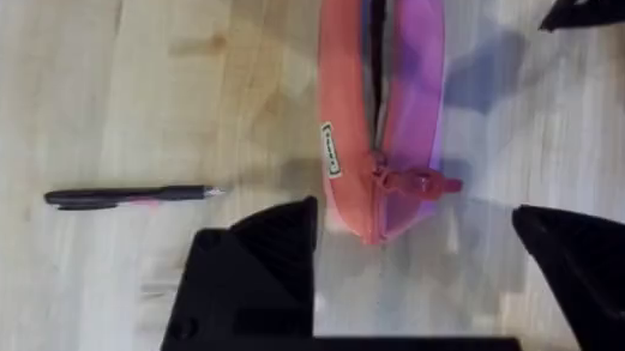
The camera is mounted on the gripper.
1. Where in the image can you see the thin black pen? Return JSON.
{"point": [131, 194]}
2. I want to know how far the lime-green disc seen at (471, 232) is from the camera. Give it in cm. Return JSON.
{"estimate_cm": null}
